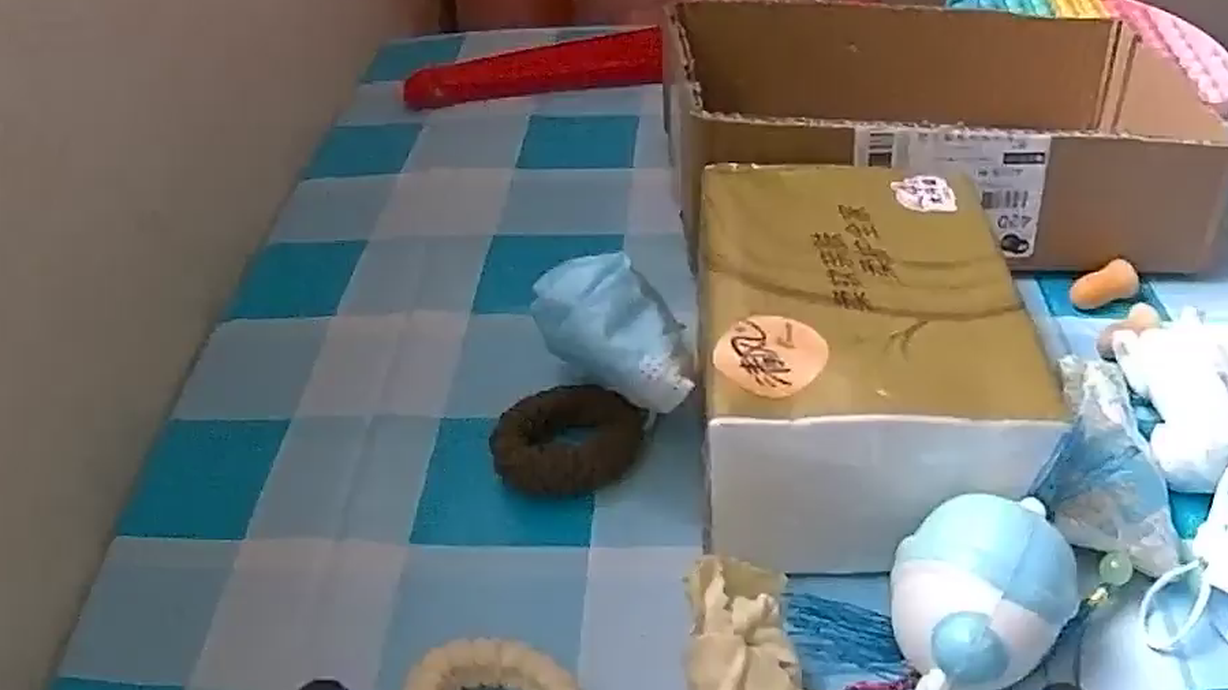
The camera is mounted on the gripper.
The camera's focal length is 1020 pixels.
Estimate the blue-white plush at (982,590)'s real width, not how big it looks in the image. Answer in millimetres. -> 48 millimetres.
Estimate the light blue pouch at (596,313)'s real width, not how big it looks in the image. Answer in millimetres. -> 32 millimetres.
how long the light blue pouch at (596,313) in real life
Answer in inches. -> 2.1 inches.
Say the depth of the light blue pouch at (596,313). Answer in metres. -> 0.282 metres.
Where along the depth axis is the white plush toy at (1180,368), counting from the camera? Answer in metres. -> 0.296 metres.
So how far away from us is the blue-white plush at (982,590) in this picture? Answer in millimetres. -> 233 millimetres.
